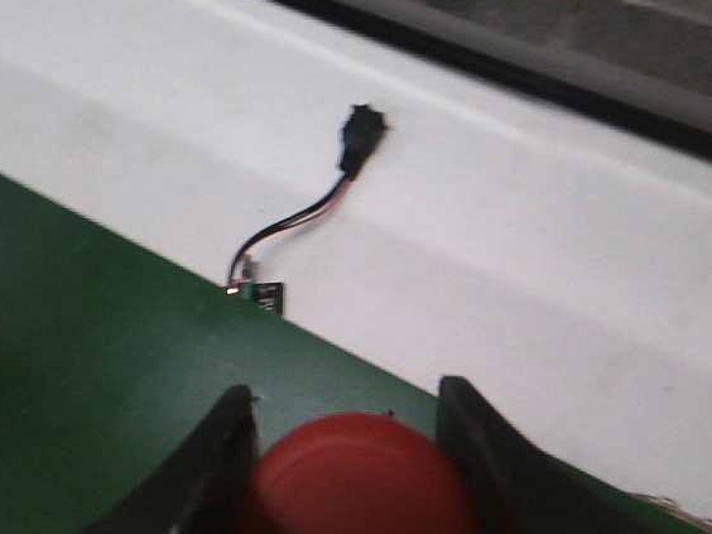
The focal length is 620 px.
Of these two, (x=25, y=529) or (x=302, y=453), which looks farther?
(x=25, y=529)

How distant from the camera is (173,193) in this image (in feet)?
1.180

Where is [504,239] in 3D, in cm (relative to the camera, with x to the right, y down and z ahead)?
(7.7, -1.4, 32.4)

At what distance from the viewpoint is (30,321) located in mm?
268

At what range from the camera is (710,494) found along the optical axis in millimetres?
275

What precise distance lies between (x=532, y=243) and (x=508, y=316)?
4.1 cm

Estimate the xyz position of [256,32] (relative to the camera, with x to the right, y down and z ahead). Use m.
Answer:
(-0.062, -0.147, 0.389)

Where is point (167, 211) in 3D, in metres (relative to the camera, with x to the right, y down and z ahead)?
(-0.109, -0.032, 0.356)

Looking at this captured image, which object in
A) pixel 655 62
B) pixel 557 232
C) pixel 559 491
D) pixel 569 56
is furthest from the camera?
pixel 557 232

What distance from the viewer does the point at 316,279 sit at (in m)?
0.330

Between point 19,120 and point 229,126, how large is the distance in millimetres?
139

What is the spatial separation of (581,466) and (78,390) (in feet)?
0.725

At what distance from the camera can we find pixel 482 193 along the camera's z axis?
33.4cm

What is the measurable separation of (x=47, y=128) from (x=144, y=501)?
0.372m

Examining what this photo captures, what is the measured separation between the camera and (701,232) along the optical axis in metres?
0.312

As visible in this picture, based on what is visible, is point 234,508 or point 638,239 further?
point 638,239

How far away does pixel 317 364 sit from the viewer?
0.803 feet

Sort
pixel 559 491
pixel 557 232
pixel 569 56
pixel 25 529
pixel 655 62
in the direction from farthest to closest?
pixel 557 232, pixel 569 56, pixel 655 62, pixel 25 529, pixel 559 491

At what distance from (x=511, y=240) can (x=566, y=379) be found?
0.242 feet

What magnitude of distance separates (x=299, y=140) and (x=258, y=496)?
0.945ft

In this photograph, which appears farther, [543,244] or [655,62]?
[543,244]

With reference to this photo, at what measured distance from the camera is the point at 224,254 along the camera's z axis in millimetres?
341

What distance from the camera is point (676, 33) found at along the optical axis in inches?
9.85
